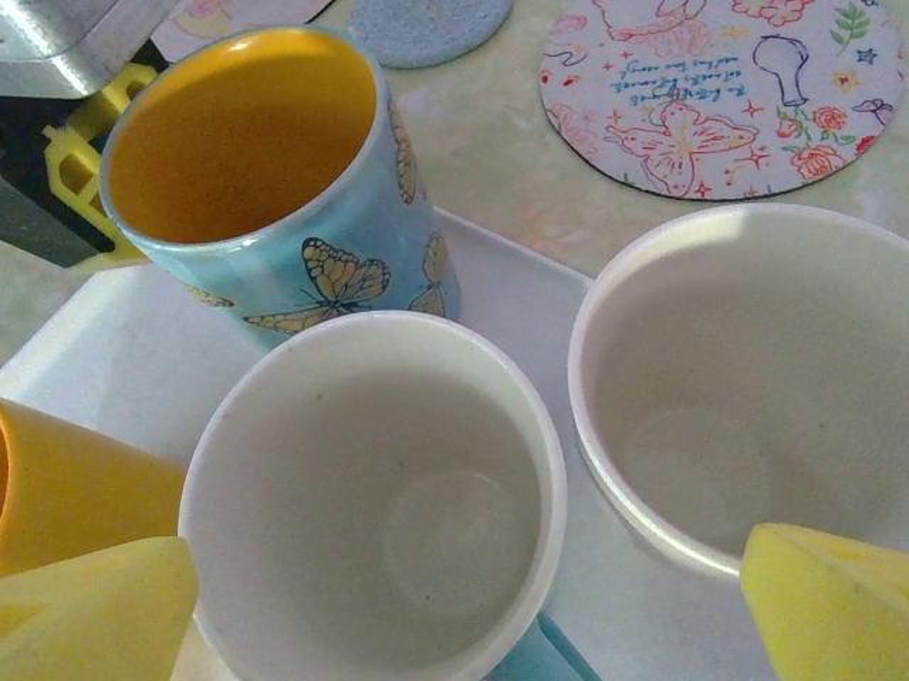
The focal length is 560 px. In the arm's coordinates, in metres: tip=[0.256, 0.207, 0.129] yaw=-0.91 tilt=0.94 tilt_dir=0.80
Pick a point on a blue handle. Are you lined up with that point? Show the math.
Blue handle: at (544, 656)
Spot straight below the gripper: (528, 596)
Offset right in the picture ≈ 0.010 m
Offset up in the picture ≈ -0.015 m
Picture right, in the arm's axes = (cos(yaw), sin(yaw)) = (cos(-0.91), sin(-0.91)) = (0.614, -0.790)
Picture up, in the arm's axes = (-sin(yaw), cos(yaw)) = (0.790, 0.614)
Move = offset right × picture right + offset up × picture up = 0.010 × (0.614, -0.790) + (-0.015) × (0.790, 0.614) = (-0.006, -0.017) m
Goal = tip + move = (0.256, 0.207) + (-0.006, -0.017) = (0.250, 0.190) m
Distance to move = √((-0.006)² + (-0.017)²) = 0.018 m
Lined up (within 0.02 m)? 0.018 < 0.02, so yes
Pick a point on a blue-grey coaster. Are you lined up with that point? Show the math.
Blue-grey coaster: at (408, 34)
Spot straight below the gripper: (528, 596)
Offset right in the picture ≈ -0.048 m
Offset up in the picture ≈ 0.310 m
Picture right, in the arm's axes = (cos(yaw), sin(yaw)) = (cos(-0.91), sin(-0.91)) = (0.614, -0.790)
Picture up, in the arm's axes = (-sin(yaw), cos(yaw)) = (0.790, 0.614)
Move = offset right × picture right + offset up × picture up = -0.048 × (0.614, -0.790) + 0.310 × (0.790, 0.614) = (0.215, 0.228) m
Goal = tip + move = (0.256, 0.207) + (0.215, 0.228) = (0.471, 0.435) m
Distance to move = √(0.215² + 0.228²) = 0.313 m
Lined up (within 0.02 m)? 0.313 ≥ 0.02, so no
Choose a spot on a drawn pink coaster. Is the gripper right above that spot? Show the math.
Drawn pink coaster: at (705, 100)
Spot straight below the gripper: (528, 596)
Offset right in the picture ≈ 0.105 m
Offset up in the picture ≈ 0.221 m
Picture right, in the arm's axes = (cos(yaw), sin(yaw)) = (cos(-0.91), sin(-0.91)) = (0.614, -0.790)
Picture up, in the arm's axes = (-sin(yaw), cos(yaw)) = (0.790, 0.614)
Move = offset right × picture right + offset up × picture up = 0.105 × (0.614, -0.790) + 0.221 × (0.790, 0.614) = (0.239, 0.053) m
Goal = tip + move = (0.256, 0.207) + (0.239, 0.053) = (0.495, 0.260) m
Distance to move = √(0.239² + 0.053²) = 0.245 m
Lined up (within 0.02 m)? 0.245 ≥ 0.02, so no
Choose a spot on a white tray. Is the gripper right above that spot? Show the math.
White tray: at (134, 362)
Spot straight below the gripper: (528, 596)
Offset right in the picture ≈ -0.184 m
Offset up in the picture ≈ 0.109 m
Picture right, in the arm's axes = (cos(yaw), sin(yaw)) = (cos(-0.91), sin(-0.91)) = (0.614, -0.790)
Picture up, in the arm's axes = (-sin(yaw), cos(yaw)) = (0.790, 0.614)
Move = offset right × picture right + offset up × picture up = -0.184 × (0.614, -0.790) + 0.109 × (0.790, 0.614) = (-0.027, 0.212) m
Goal = tip + move = (0.256, 0.207) + (-0.027, 0.212) = (0.229, 0.419) m
Distance to move = √((-0.027)² + 0.212²) = 0.214 m
Lined up (within 0.02 m)? 0.214 ≥ 0.02, so no
